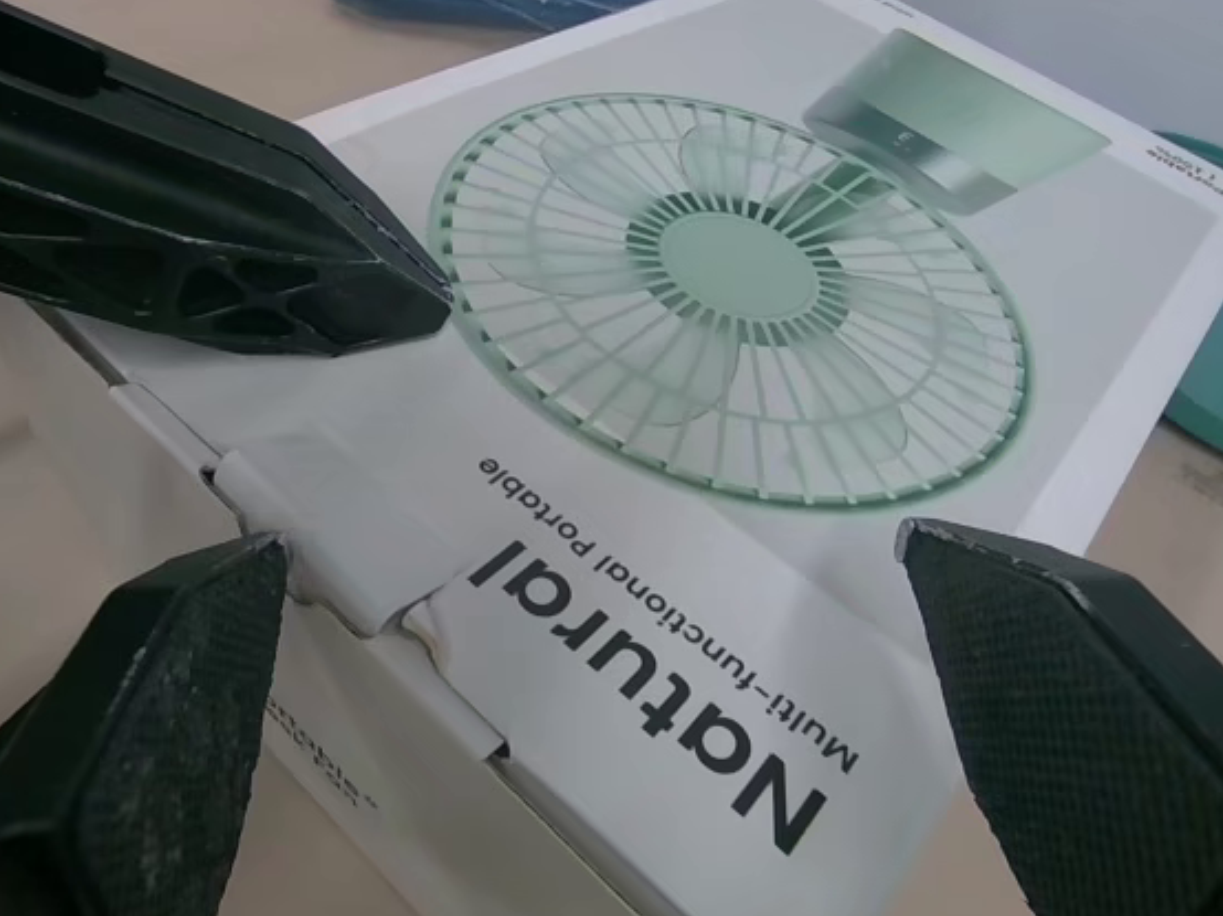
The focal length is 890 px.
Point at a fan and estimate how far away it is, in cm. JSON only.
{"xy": [722, 296], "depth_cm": 15.6}
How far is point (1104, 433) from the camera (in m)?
0.151
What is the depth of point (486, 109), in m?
0.179
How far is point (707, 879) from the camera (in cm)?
9.4
